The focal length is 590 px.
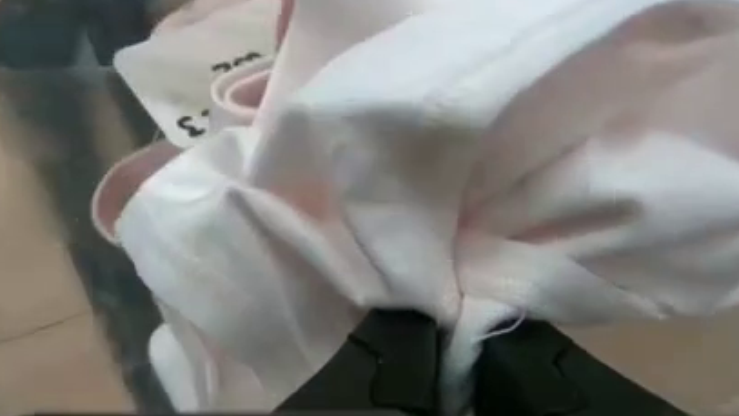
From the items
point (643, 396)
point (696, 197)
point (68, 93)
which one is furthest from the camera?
point (68, 93)

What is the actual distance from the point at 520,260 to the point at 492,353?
0.075ft

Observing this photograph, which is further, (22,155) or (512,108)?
(22,155)

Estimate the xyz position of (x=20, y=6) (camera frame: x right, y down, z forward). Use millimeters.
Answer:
(-160, -92, 271)

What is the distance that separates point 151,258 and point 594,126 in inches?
3.23

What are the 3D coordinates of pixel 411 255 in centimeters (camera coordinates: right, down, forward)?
(0.6, 0.7, 9.1)

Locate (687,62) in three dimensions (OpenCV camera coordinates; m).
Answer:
(0.052, -0.024, 0.093)

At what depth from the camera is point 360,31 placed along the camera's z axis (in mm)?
107

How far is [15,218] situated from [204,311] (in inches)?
9.40

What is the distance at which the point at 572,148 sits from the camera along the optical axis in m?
0.092

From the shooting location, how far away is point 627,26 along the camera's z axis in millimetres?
89

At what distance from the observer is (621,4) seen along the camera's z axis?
0.089 metres

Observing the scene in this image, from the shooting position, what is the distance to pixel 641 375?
222 mm

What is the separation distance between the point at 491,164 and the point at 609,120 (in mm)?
20

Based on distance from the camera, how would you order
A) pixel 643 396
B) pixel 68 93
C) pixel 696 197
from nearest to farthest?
pixel 643 396 → pixel 696 197 → pixel 68 93

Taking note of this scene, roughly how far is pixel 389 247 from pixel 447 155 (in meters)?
0.017

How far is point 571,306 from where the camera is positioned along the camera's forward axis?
9.0 centimetres

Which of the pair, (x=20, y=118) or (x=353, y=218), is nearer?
(x=353, y=218)

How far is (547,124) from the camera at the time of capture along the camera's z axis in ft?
0.296

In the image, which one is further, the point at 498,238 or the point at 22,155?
the point at 22,155

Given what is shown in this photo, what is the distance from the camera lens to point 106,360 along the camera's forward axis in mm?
285

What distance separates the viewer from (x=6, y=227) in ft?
0.985

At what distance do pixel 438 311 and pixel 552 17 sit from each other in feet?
0.156
